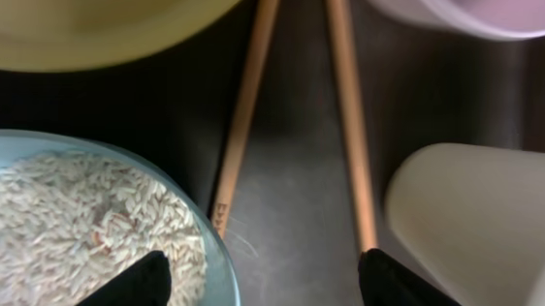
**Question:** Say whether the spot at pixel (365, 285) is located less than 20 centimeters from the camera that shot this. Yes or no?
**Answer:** Yes

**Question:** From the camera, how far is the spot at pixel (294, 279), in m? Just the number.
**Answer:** 0.161

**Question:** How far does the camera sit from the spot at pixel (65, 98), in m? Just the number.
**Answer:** 0.115

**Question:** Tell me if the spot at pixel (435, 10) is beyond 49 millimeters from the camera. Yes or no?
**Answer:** Yes

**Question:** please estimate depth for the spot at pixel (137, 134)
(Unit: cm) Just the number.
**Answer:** 12.4

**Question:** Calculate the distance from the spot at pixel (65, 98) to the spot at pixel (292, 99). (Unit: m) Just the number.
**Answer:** 0.089

